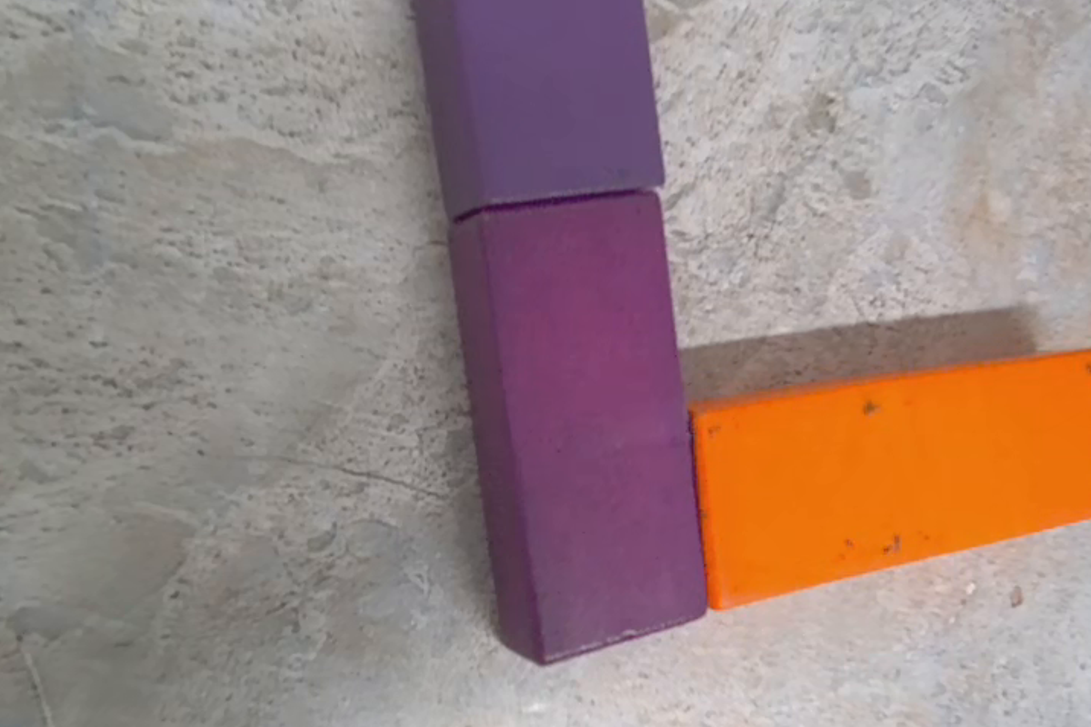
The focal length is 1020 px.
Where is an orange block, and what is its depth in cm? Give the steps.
Location: (851, 477)
Edges: (890, 377), (920, 557)
Size in the image = √((920 - 890)² + (557 - 377)²) = 182 px
Actual size ≈ 2.8 cm
Distance from the camera = focal length × actual size / size in the image = 1020 × 2.8 / 182 = 15.7 cm
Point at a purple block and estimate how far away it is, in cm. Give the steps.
Location: (556, 273)
Edges: (475, 441), (686, 414)
Size in the image = √((686 - 475)² + (441 - 414)²) = 213 px
Actual size ≈ 3.0 cm
Distance from the camera = focal length × actual size / size in the image = 1020 × 3.0 / 213 = 14.4 cm
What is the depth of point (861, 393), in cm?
15.8
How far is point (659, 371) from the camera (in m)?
0.143
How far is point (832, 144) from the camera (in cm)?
17.1
